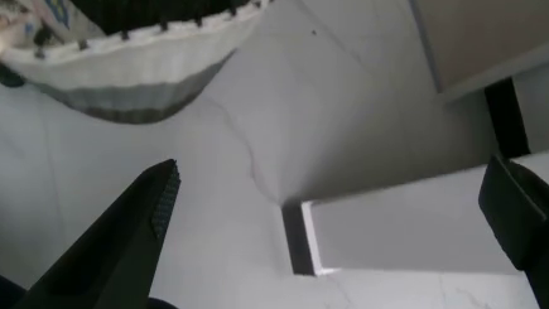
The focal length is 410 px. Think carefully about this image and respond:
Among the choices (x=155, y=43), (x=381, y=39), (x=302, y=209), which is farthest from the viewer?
(x=381, y=39)

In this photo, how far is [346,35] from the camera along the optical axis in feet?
3.437

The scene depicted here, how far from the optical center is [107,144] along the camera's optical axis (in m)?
0.764

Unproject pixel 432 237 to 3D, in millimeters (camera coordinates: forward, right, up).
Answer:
(511, 204, -107)

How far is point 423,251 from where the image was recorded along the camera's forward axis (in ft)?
1.728

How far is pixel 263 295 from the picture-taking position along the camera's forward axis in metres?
0.826

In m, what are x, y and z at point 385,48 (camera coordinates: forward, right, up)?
(1.100, 0.299, 0.284)

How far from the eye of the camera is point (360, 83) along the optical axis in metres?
1.042

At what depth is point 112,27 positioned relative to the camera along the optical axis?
79.0 cm

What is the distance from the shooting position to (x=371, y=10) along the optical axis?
1.105 m

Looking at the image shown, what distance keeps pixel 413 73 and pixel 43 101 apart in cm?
88.9

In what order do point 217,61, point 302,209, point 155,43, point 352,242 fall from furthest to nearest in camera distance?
point 302,209 → point 352,242 → point 217,61 → point 155,43

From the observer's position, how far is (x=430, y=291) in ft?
3.284

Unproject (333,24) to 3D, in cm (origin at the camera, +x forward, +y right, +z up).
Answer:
(103.9, 15.0, 32.5)

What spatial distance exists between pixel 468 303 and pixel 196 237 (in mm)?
760

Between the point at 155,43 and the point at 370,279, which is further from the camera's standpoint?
the point at 370,279

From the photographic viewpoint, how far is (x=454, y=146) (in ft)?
3.782

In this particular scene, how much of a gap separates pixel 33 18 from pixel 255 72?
0.576 m

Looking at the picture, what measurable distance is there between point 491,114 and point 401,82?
0.354m

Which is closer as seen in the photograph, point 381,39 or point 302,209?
point 302,209

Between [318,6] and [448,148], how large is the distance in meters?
0.531

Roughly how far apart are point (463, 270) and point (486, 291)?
75.4cm

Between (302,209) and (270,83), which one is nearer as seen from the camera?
(302,209)
